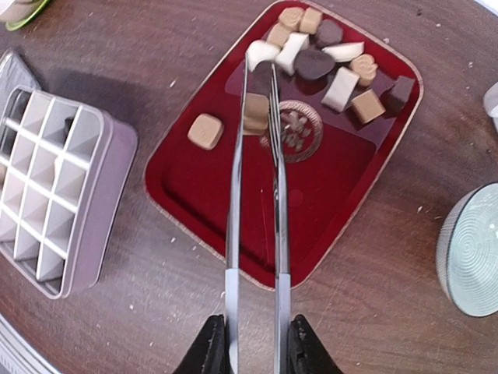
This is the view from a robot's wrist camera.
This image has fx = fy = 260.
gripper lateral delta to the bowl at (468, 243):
20 cm right.
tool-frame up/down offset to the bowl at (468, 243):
4 cm down.
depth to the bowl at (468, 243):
19 cm.
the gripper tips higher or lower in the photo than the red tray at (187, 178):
Lower.
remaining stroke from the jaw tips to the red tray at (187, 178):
15 cm.
